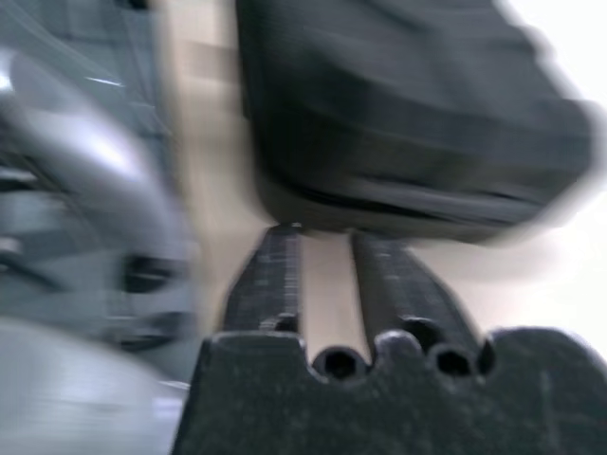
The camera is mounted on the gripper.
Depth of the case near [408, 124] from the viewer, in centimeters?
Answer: 11.4 cm
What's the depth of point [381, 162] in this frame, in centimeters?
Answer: 11.9 cm
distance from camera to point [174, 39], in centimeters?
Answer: 20.0 cm
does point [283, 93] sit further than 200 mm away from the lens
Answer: No
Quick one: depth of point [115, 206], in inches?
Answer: 16.4 in
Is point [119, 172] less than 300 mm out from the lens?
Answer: No
